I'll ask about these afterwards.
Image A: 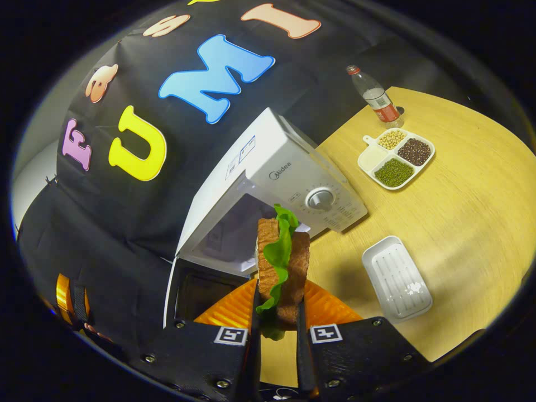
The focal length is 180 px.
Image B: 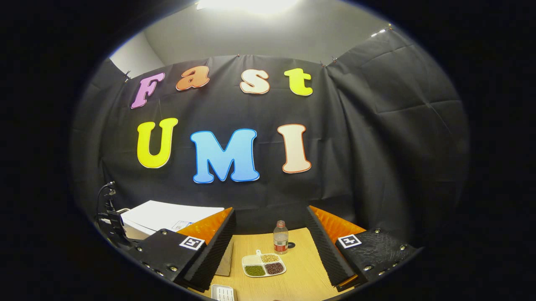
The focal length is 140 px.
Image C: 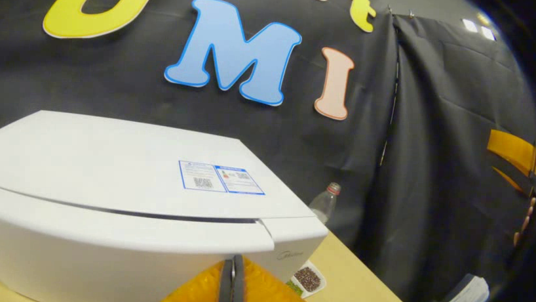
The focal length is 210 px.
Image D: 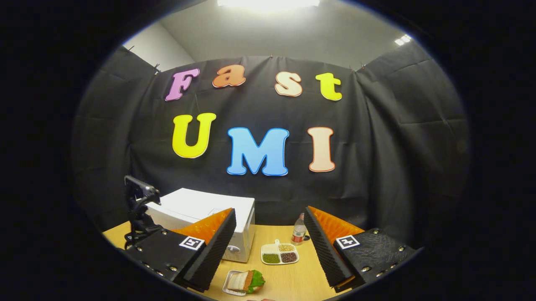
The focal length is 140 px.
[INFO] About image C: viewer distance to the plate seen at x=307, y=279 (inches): 16
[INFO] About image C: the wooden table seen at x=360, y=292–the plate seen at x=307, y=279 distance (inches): 8
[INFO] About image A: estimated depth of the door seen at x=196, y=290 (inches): 14
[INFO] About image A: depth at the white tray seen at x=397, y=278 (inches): 8
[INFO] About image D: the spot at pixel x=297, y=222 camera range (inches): 19
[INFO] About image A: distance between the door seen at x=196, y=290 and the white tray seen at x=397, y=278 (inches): 17
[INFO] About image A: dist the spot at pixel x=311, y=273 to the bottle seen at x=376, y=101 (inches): 19
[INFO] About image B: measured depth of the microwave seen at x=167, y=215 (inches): 13
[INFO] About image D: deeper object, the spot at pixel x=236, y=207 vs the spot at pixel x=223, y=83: spot at pixel x=223, y=83
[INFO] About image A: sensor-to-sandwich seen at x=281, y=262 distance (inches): 4
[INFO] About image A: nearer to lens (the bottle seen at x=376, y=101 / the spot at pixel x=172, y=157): bottle seen at x=376, y=101
